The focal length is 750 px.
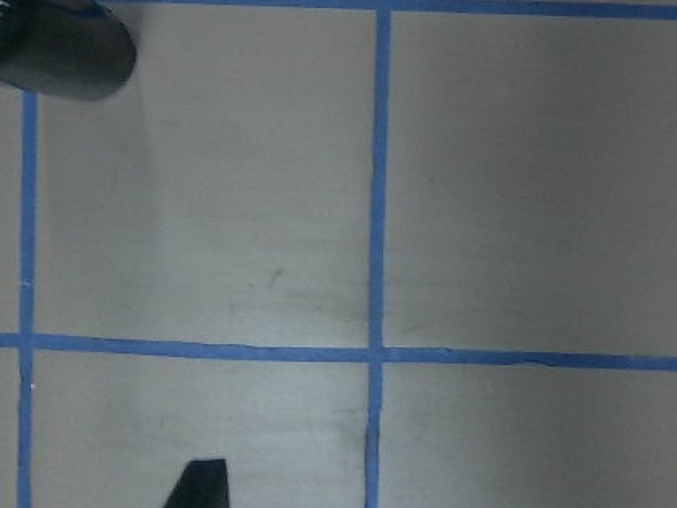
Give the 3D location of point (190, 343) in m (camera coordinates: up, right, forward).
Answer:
(-0.061, -0.101, 0.535)

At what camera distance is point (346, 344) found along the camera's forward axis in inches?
20.73

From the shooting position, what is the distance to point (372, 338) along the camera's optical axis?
1.721ft

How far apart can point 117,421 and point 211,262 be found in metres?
0.129

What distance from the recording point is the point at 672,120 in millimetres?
493

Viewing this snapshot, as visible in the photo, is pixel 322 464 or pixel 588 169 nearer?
pixel 588 169

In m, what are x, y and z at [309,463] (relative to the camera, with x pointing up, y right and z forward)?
(-0.145, -0.020, 0.537)

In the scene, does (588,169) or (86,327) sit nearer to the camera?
(588,169)

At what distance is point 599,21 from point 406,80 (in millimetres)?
138

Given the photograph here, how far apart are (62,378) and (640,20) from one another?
1.537ft

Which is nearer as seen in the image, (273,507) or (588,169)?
(588,169)

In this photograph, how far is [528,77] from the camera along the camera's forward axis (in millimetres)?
498

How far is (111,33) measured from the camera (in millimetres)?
474

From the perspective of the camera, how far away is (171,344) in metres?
0.536

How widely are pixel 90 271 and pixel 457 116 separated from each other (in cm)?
27.4

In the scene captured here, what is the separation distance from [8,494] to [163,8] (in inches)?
13.95

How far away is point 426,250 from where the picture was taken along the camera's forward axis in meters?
0.515

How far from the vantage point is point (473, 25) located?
49.7cm

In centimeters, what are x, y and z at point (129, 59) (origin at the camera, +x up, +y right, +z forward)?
(13.0, -13.9, 50.5)

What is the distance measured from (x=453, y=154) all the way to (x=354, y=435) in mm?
207

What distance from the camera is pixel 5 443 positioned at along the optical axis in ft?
1.812
